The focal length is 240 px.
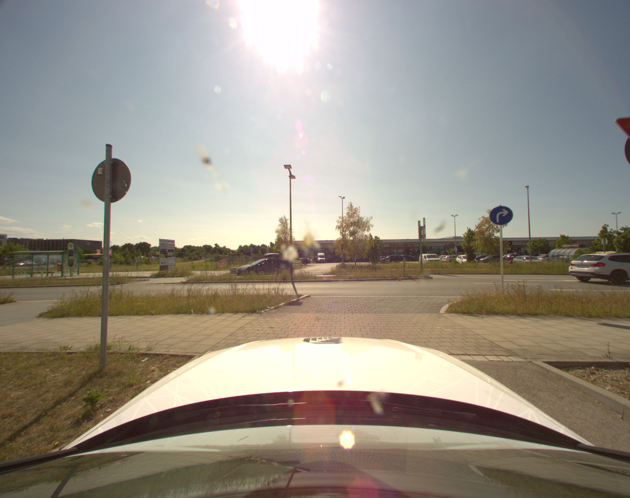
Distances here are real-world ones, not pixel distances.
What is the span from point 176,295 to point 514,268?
2390 centimetres

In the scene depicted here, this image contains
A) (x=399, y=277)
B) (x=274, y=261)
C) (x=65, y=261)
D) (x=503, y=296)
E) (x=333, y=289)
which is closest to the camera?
(x=503, y=296)

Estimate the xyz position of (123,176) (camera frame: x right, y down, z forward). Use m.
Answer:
(-2.64, -0.94, 3.17)

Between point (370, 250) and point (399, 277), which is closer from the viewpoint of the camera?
point (399, 277)

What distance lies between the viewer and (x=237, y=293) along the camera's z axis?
8554 millimetres

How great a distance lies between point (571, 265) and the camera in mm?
12776

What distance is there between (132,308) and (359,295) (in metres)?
7.55

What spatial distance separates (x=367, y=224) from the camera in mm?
28939

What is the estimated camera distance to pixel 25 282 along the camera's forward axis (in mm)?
15192

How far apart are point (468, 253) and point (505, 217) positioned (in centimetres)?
2835

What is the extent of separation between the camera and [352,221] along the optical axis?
28.3m

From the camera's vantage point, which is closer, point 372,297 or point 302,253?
point 372,297

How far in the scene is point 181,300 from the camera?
8.17 m

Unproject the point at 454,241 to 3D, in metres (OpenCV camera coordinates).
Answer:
(40.42, -1.88, 70.51)

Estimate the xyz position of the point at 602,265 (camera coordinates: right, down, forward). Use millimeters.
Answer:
(14017, 891, 11677)

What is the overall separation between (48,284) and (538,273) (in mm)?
34125

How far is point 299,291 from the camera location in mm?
10579

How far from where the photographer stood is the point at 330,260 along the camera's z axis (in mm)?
68156

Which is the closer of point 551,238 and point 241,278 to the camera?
point 241,278

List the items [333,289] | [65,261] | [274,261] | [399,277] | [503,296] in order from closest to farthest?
[503,296], [333,289], [399,277], [274,261], [65,261]

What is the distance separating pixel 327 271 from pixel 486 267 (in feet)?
54.3

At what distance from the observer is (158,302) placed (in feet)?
23.7

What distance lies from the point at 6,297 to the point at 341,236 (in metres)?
25.2
